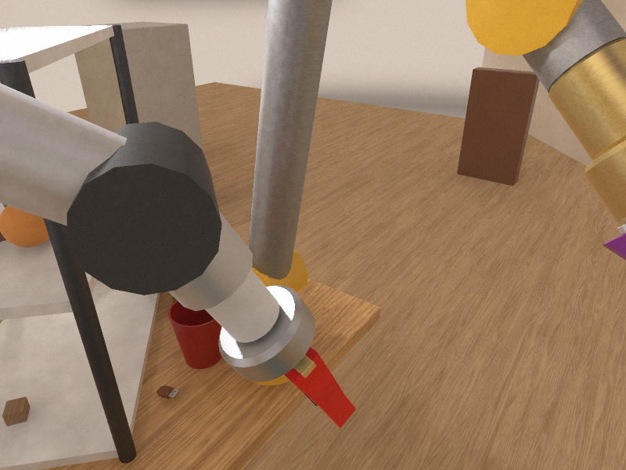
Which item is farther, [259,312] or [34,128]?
[259,312]

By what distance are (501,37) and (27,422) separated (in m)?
0.70

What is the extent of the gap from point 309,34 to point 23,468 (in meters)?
0.59

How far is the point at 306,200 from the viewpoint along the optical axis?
2.96 metres

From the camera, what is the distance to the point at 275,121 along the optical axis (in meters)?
0.48

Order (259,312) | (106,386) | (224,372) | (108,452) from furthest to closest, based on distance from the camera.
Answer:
1. (224,372)
2. (108,452)
3. (106,386)
4. (259,312)

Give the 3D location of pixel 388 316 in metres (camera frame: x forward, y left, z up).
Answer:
(1.917, -0.316, -0.339)

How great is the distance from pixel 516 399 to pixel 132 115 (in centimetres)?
144.7

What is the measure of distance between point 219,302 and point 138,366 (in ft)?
1.55

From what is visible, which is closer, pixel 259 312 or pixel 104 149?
pixel 104 149

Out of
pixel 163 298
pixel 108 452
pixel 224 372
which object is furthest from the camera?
pixel 163 298

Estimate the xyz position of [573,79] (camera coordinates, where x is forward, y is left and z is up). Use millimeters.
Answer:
(324, -184, 110)

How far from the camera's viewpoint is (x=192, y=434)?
601 mm

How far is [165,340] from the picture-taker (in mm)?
762

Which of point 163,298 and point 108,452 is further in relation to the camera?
point 163,298

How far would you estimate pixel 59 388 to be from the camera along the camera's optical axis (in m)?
0.65

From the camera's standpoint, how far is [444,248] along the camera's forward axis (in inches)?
94.88

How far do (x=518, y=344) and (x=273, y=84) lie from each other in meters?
1.65

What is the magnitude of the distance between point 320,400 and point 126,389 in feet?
1.30

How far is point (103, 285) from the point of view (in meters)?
0.88

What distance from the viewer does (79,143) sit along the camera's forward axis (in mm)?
235

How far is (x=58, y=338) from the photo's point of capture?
746 mm

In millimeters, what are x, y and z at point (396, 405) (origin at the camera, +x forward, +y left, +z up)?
(1507, -274, -560)
